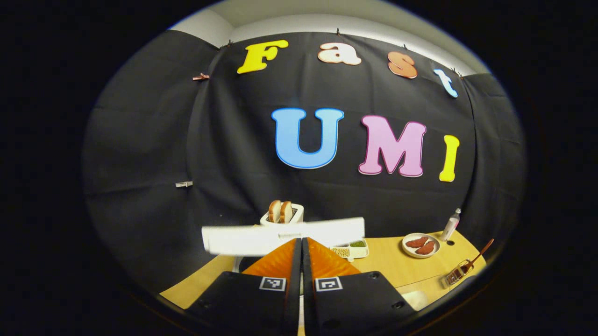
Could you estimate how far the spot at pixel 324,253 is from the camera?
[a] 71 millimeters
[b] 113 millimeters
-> b
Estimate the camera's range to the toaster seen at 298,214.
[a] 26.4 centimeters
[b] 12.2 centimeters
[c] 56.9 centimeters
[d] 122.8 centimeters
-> c
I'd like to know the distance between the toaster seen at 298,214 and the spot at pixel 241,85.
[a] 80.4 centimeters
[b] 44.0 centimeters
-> a
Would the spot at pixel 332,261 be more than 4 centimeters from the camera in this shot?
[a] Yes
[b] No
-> a
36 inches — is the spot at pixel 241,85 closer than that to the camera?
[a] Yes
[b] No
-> a
